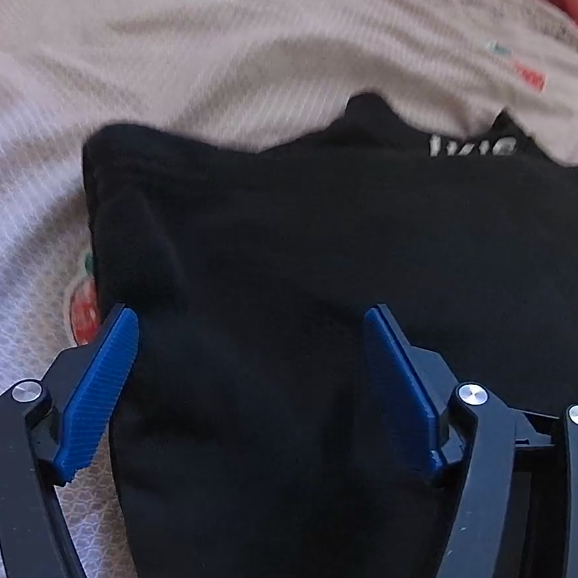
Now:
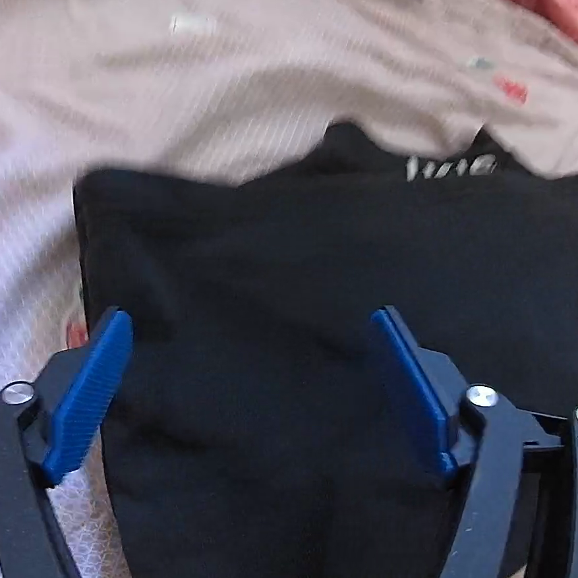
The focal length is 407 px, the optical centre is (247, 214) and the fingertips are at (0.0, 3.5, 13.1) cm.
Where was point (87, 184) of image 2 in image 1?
[97, 143]
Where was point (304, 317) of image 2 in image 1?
[324, 294]
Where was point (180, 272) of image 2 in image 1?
[196, 242]
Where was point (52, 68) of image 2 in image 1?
[62, 33]
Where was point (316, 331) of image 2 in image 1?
[336, 310]
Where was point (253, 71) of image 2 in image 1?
[271, 42]
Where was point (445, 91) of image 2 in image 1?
[465, 72]
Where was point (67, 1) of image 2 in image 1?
out of view
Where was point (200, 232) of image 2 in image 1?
[217, 200]
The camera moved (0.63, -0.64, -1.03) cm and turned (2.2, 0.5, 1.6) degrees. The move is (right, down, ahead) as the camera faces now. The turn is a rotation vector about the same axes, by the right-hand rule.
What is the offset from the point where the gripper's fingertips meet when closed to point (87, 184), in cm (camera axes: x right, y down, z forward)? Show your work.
In image 1: (97, 143)
Lens distortion: too large to triangulate
Depth ≈ 14.8 cm
Right of the camera ≈ -6.2 cm
Down from the camera ≈ -1.2 cm
Offset = (right, down, depth) - fingertips = (-6.2, -1.2, 14.8) - (0.0, 3.5, 13.1) = (-6.2, -4.7, 1.7) cm
Between the fingers? no
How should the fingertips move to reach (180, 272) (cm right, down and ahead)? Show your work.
In image 1: (196, 242)
Lens distortion: small
With the camera's turn undone = (196, 242) rotated by (-2.2, -0.5, -1.6) degrees = (193, 259)
Parallax in x = 193 - 180 = 13 px
Pixels from centre = 193 - 247 = -54 px
Depth = (focal length × move right - pixels from centre × move ahead) / parallax = (407 × 0.63 - (-54) × (-1.03)) / 13 = (256.41 - 55.62) / 13 = 200.79 / 13 = 15.4 cm
Right of the camera = (x - centre x) × depth / focal length = (180 - 247) × 15.4 / 407 = -2.5 cm
Down from the camera = (y - centre y) × depth / focal length = (272 - 214) × 15.4 / 407 = 2.2 cm
Offset = (right, down, depth) - fingertips = (-2.5, 2.2, 15.4) - (0.0, 3.5, 13.1) = (-2.5, -1.3, 2.3) cm
Between the fingers? no
